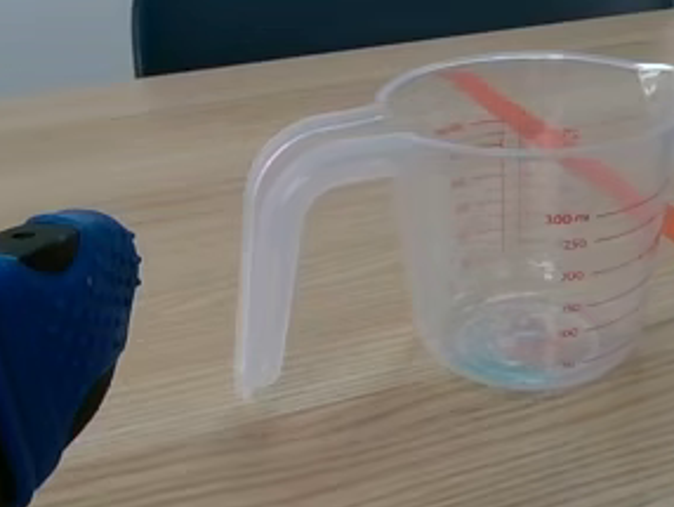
(1) How much distance separates the camera from the spot at pixel 493,220 (cm)? Tell me briefly.
Solution: Close to 24.8 centimeters.
(2) So how much further back is the spot at pixel 413,406 than the spot at pixel 15,444, then (cm)? Answer in a sentence.
Solution: It's 19.1 centimeters deeper.
(3) Depth-wise, which is further back, the spot at pixel 100,180 or the spot at pixel 606,241? Tell me briefly.
Solution: The spot at pixel 100,180, by depth.
(4) Is the distance from the camera to the spot at pixel 573,196 smaller than the distance from the camera to the spot at pixel 5,159? Write 1 for yes and 0 for no.
Solution: 1
(5) Roughly how far is the spot at pixel 606,241 from the spot at pixel 573,196 in the actual scene (cm)? Answer in a sentence.
Solution: I get 2.2 centimeters.
